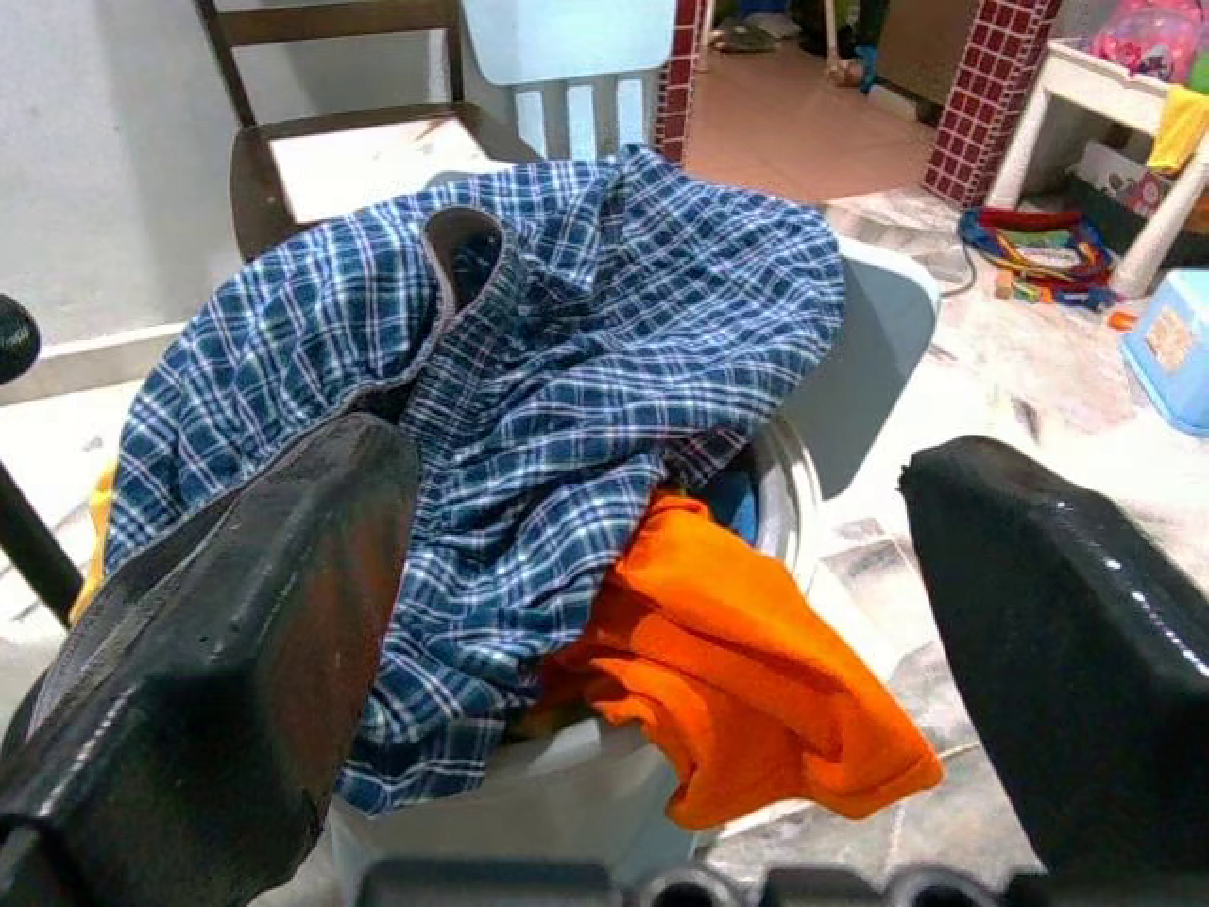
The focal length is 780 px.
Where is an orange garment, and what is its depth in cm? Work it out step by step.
Position in the image: (737, 681)
Edges: (678, 788), (817, 614)
Size in the image = sqrt((817 - 678)^2 + (788 - 614)^2) = 223 px
Actual size: about 8.7 cm
Depth = focal length * actual size / size in the image = 780 * 8.7 / 223 = 30.4 cm
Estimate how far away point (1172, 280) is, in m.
1.42
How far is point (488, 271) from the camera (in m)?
0.38
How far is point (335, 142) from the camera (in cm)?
109.0
